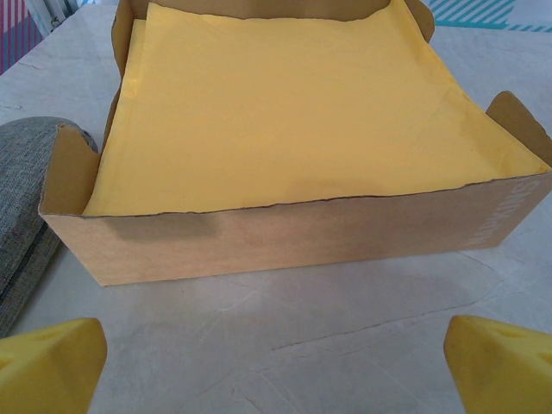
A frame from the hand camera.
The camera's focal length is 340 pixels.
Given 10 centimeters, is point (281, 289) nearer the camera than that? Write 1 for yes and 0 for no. 0
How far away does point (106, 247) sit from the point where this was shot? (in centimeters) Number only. 13.1
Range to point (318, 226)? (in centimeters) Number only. 13.5
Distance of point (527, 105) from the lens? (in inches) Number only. 10.2
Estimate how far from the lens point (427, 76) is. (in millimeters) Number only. 225
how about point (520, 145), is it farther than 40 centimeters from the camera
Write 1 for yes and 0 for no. 0
